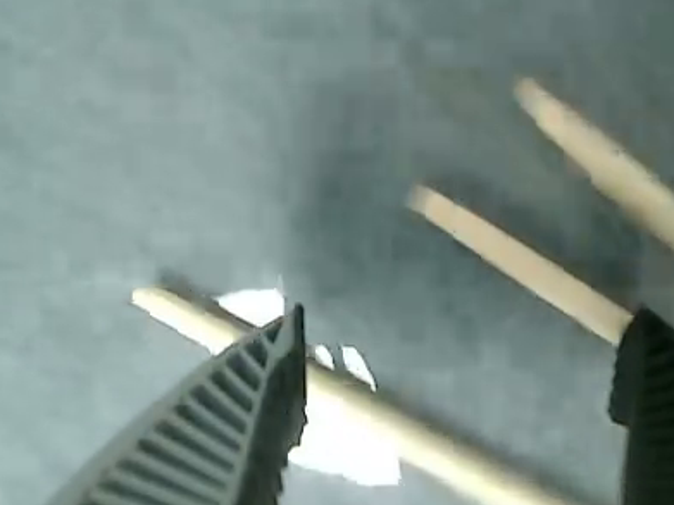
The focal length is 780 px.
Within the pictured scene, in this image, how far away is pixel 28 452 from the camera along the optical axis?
155 millimetres

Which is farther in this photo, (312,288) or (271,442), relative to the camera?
(312,288)

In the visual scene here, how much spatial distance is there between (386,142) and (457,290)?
0.028 m

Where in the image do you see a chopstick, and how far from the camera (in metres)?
[399,426], 0.136 metres

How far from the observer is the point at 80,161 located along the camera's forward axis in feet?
0.447

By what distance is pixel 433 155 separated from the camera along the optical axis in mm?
126

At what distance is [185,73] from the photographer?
0.422ft

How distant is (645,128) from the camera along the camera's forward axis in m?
0.119

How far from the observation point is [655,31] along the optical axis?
115 mm

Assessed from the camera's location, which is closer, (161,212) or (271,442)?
(271,442)

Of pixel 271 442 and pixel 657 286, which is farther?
pixel 657 286

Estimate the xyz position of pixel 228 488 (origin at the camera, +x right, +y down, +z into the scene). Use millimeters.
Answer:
(-12, 27, 91)

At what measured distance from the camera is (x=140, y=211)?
137 mm

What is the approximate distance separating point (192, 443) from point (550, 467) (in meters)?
0.070

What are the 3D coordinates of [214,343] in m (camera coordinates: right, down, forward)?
(-0.021, 0.016, 0.136)

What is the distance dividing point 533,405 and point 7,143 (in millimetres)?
102

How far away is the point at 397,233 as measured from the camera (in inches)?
5.15

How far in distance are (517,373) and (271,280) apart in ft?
0.149
